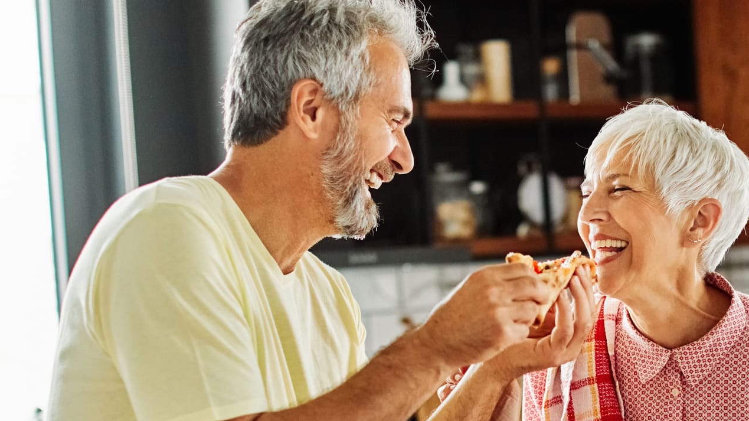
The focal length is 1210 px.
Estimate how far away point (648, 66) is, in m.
4.008
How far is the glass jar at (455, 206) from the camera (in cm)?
366.0
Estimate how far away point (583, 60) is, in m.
3.934
